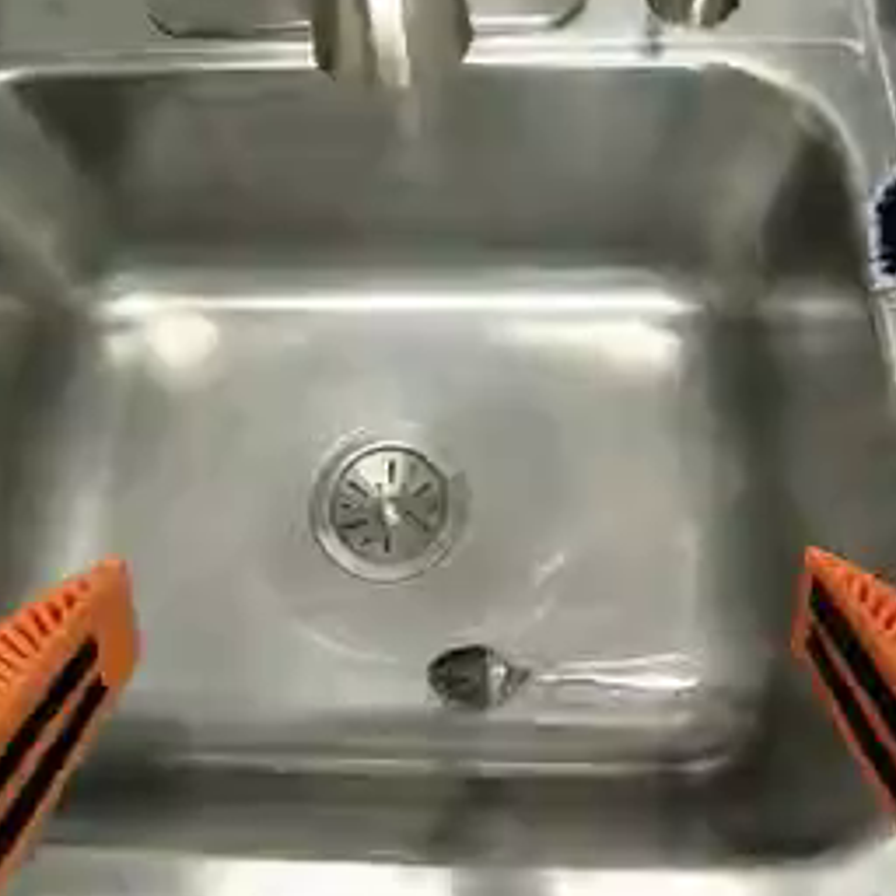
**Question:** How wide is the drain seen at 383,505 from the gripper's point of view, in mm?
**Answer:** About 107 millimeters.

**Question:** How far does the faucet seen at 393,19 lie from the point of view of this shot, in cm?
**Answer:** About 25.6 centimeters.

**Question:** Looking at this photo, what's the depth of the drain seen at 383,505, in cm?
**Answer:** About 61.3 centimeters.

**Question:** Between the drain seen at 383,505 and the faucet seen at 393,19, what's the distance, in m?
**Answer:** About 0.411 meters.

